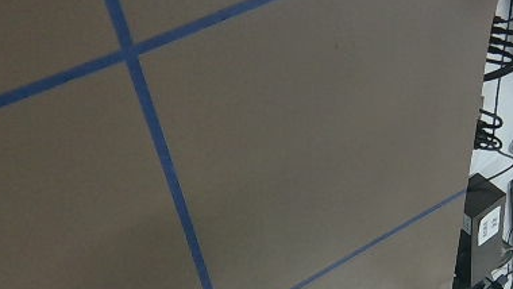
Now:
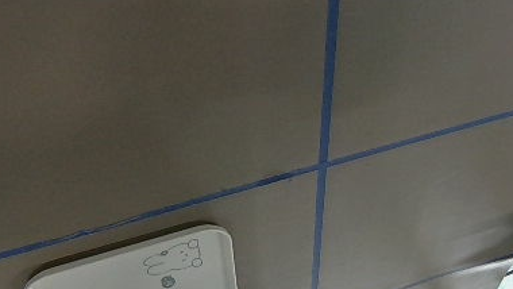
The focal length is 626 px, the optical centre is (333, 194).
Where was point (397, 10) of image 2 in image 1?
[242, 197]
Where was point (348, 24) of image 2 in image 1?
[203, 220]
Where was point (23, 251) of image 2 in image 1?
out of view
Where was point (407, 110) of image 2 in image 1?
[283, 264]
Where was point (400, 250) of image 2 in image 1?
out of view
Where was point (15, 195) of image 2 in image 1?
out of view
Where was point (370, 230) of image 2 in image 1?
out of view
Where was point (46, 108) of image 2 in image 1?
out of view
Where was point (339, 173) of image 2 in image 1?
out of view
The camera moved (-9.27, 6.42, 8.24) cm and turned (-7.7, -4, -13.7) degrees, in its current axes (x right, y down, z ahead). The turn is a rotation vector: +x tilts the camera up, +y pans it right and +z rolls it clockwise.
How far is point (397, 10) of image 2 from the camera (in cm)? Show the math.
Same point in image 1: (242, 197)
Lens distortion: small
With the camera's turn undone = (242, 197) rotated by (7.7, 4, 13.7) degrees = (297, 97)
Parallax in x = 297 - 397 = -100 px
Pixels from centre = 297 - 333 = -36 px
Depth = (focal length * move right - pixels from centre * move ahead) / parallax = (626 * (-9.27) - (-36) * 8.24) / (-100) = (-5803.02 - (-296.64)) / (-100) = -5506.38 / (-100) = 55.1 cm
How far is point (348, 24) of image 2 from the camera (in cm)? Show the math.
Same point in image 1: (203, 220)
Lens distortion: small
With the camera's turn undone = (203, 220) rotated by (7.7, 4, 13.7) degrees = (255, 110)
Parallax in x = 255 - 348 = -93 px
Pixels from centre = 255 - 333 = -78 px
Depth = (focal length * move right - pixels from centre * move ahead) / parallax = (626 * (-9.27) - (-78) * 8.24) / (-93) = (-5803.02 - (-642.72)) / (-93) = -5160.3 / (-93) = 55.5 cm
